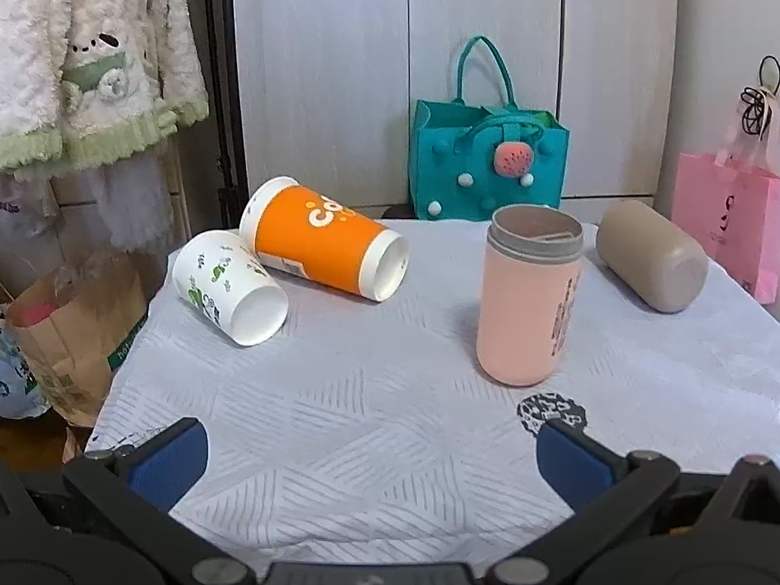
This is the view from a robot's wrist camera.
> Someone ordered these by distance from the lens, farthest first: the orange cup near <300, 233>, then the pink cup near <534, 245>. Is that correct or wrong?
correct
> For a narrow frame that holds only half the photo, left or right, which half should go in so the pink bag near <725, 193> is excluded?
left
